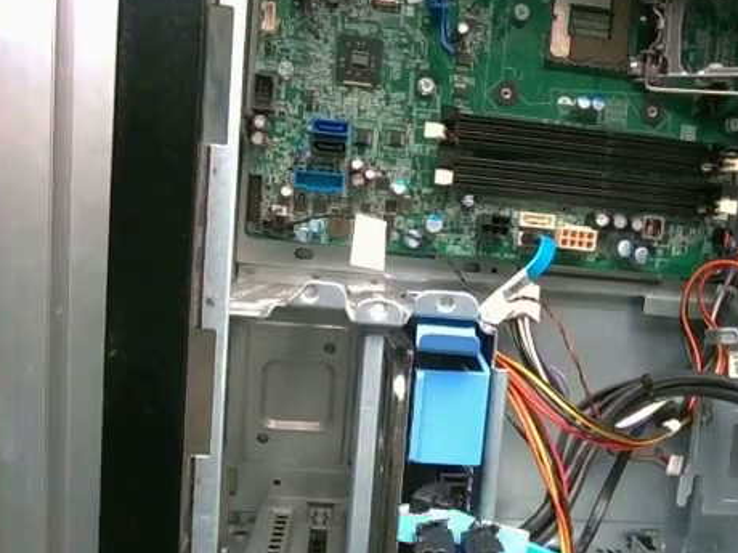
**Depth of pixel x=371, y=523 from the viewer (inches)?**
~7.1 inches

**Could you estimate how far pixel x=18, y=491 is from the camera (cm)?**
~33.0 centimetres

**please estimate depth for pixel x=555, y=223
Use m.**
~0.310 metres

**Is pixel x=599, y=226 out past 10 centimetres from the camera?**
yes

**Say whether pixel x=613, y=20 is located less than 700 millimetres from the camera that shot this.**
yes

